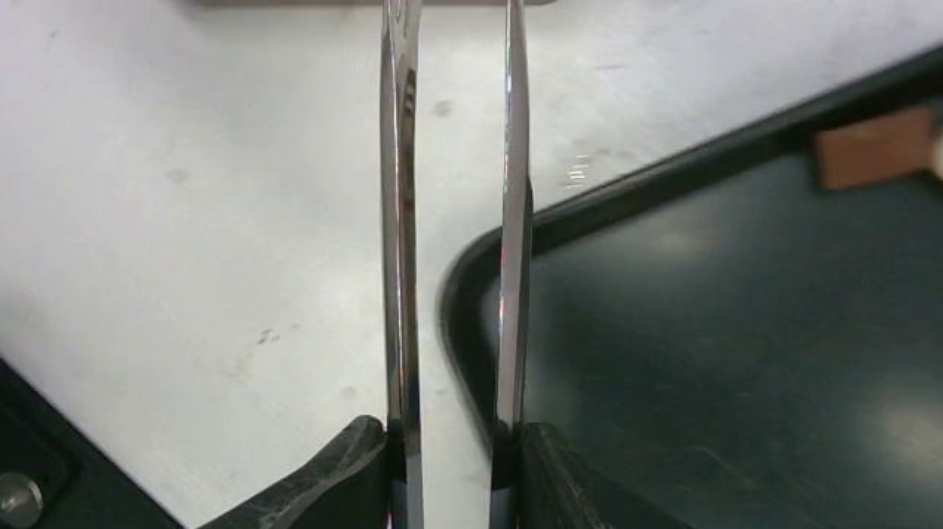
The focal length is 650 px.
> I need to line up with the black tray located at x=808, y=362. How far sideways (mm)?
143 millimetres right
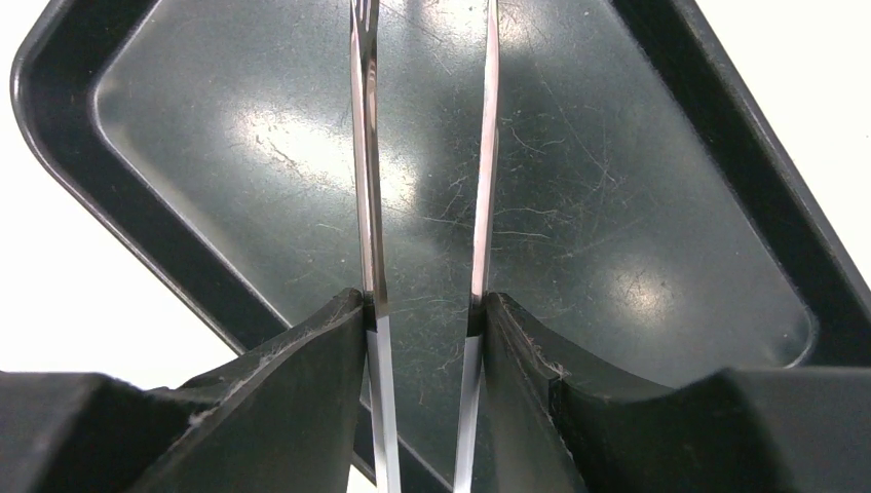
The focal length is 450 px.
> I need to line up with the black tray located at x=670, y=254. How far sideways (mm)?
112 millimetres right
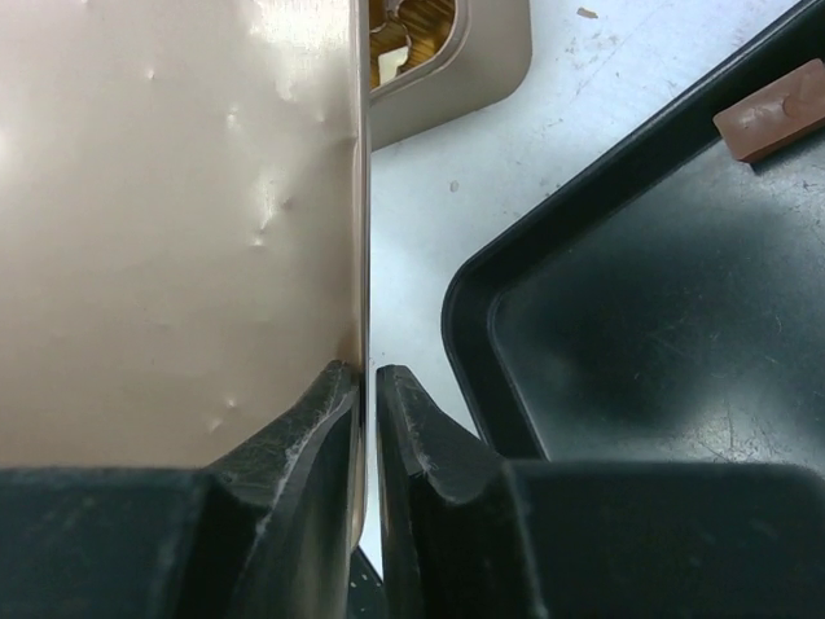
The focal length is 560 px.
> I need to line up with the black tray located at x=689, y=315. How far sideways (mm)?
135 millimetres right
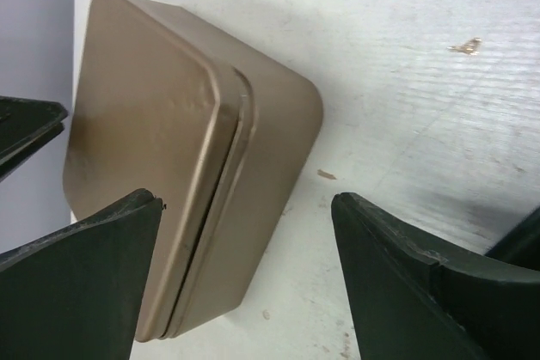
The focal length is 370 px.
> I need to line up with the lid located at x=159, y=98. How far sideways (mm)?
46 millimetres left
